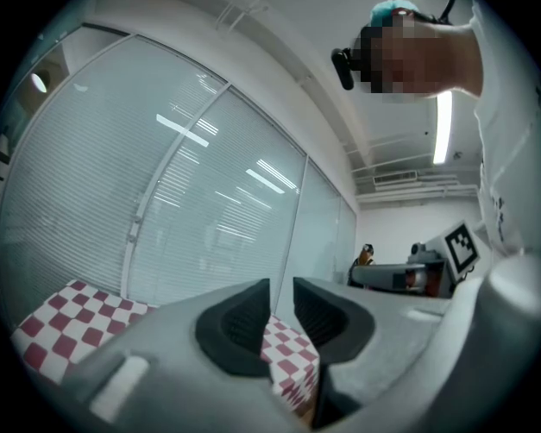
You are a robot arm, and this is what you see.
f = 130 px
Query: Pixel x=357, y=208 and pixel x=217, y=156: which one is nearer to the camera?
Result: pixel x=217, y=156
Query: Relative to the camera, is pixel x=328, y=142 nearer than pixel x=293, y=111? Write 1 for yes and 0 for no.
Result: 0
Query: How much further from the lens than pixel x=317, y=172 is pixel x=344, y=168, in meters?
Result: about 0.74 m
